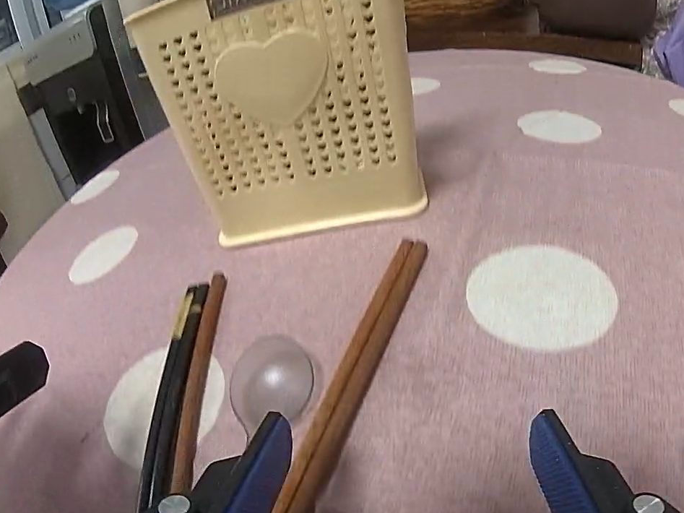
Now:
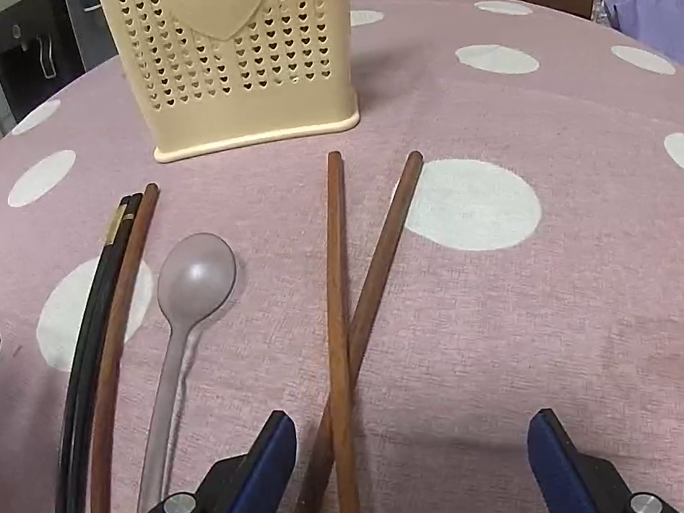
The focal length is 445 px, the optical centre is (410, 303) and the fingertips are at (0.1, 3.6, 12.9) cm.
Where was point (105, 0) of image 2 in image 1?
[157, 85]
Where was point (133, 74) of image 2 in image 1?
[193, 159]
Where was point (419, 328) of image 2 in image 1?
[500, 437]
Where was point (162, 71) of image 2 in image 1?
[223, 158]
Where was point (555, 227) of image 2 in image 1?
[632, 318]
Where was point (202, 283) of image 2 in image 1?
[278, 389]
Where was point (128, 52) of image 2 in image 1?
[185, 137]
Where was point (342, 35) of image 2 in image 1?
[406, 119]
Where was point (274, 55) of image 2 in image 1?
[338, 141]
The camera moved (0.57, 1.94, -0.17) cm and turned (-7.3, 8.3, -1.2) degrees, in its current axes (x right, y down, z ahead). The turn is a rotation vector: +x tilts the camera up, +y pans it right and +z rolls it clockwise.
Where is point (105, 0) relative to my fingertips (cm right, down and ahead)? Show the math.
Match in image 1: (157, 85)
Lens distortion: too large to triangulate
Depth ≈ 14.7 cm
Right of the camera ≈ -15.8 cm
Down from the camera ≈ -15.7 cm
From the fingertips = (right, down, depth) - fingertips = (-15.8, -15.7, 14.7) - (0.1, 3.6, 12.9) = (-15.9, -19.3, 1.8) cm
Between the fingers? no
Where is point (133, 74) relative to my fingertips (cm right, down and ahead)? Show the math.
Match in image 1: (193, 159)
Lens distortion: too large to triangulate
Depth ≈ 18.9 cm
Right of the camera ≈ -15.5 cm
Down from the camera ≈ -12.8 cm
From the fingertips = (right, down, depth) - fingertips = (-15.5, -12.8, 18.9) - (0.1, 3.6, 12.9) = (-15.6, -16.4, 6.0) cm
Between the fingers? no
